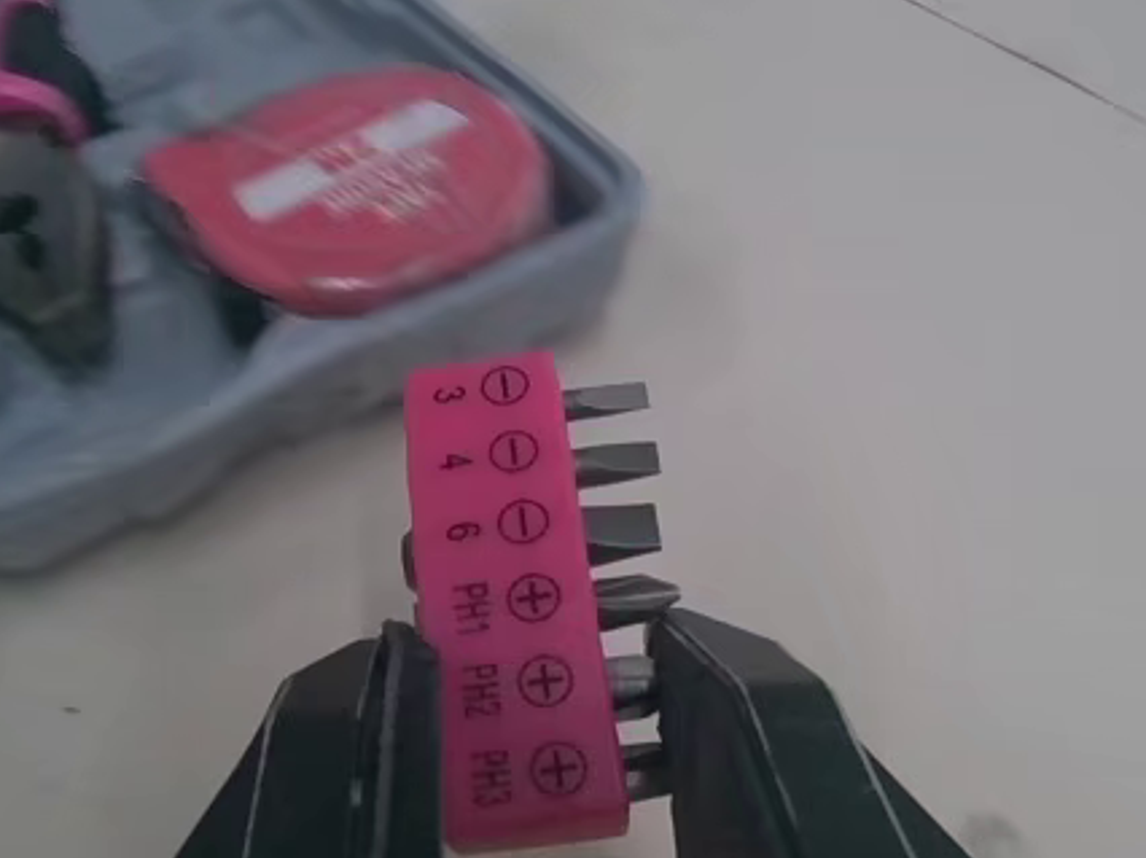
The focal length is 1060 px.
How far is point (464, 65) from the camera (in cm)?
19.2
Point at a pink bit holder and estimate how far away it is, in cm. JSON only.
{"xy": [520, 566], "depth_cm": 9.9}
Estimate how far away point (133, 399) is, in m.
0.160
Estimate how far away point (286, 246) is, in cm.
16.0
